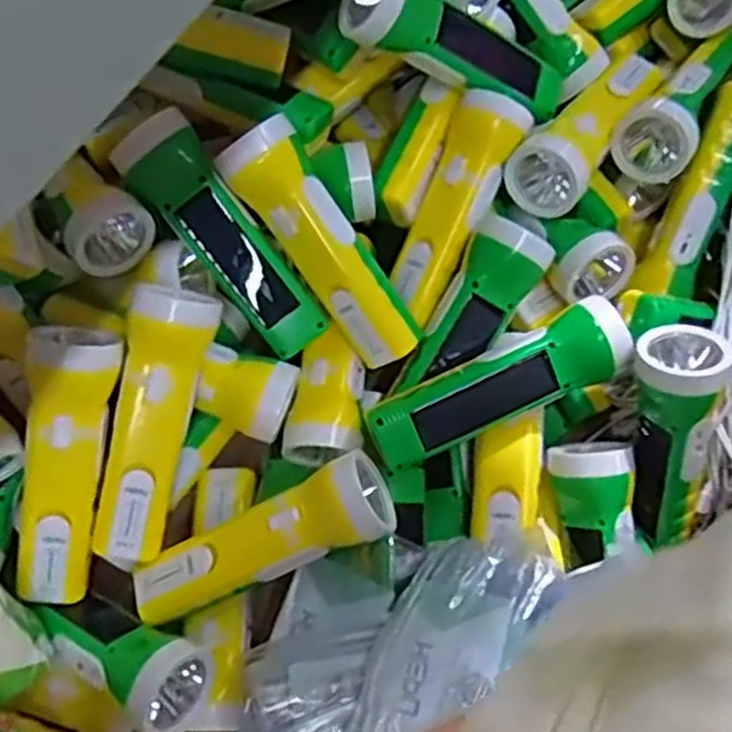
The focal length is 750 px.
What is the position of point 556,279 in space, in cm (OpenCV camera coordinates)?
(13.0, -5.9, 51.1)

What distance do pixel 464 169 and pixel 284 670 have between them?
0.335 metres

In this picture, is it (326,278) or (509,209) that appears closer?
(326,278)

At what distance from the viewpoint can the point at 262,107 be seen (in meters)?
0.478

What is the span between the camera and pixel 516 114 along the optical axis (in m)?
0.498

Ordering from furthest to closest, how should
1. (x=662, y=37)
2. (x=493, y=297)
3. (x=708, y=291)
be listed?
(x=662, y=37)
(x=708, y=291)
(x=493, y=297)

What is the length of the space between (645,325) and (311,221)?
0.220 meters

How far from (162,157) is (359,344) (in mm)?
167

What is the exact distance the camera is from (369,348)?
0.487 metres

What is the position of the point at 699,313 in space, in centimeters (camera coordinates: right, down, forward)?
(21.4, -3.4, 48.2)

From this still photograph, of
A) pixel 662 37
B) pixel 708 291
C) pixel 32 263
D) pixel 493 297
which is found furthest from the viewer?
pixel 662 37

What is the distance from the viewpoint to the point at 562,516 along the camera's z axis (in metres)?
0.491

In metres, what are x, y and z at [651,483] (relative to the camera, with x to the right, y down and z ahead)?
(0.198, 0.082, 0.520)

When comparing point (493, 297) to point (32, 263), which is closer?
point (32, 263)

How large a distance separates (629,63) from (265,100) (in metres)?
0.272

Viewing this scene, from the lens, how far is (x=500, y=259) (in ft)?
1.543

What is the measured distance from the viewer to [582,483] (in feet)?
1.546

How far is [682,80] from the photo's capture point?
1.675 feet

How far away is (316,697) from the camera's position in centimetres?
42.8

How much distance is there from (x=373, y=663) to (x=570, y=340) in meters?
0.223

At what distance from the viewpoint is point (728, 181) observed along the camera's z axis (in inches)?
19.96

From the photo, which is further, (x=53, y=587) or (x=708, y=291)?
(x=708, y=291)

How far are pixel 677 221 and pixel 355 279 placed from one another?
233 millimetres
